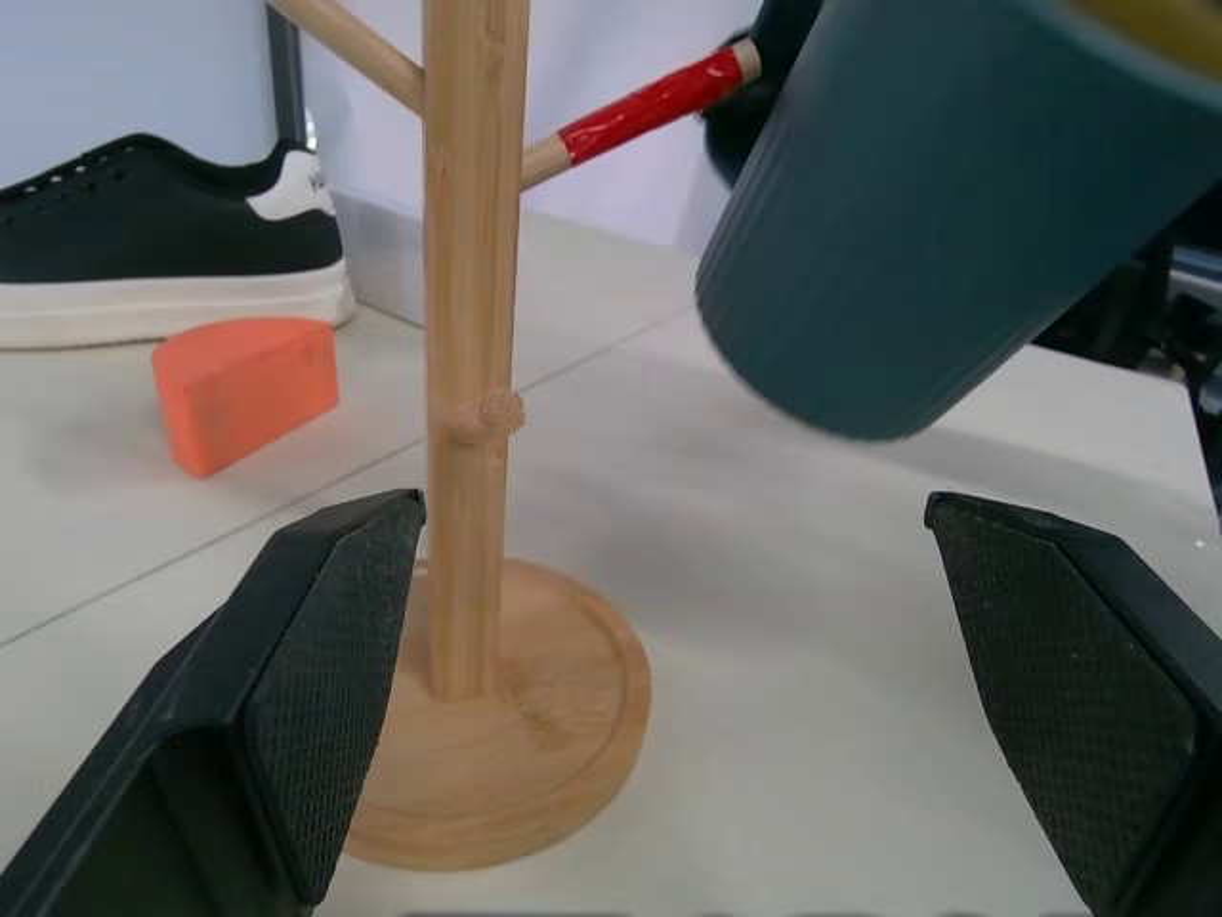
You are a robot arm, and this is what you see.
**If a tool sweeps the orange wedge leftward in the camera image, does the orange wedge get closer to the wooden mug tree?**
no

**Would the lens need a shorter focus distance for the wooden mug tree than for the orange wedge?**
yes

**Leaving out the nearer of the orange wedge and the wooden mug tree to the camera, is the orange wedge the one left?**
yes

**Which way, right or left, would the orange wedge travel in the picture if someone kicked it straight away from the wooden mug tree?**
left

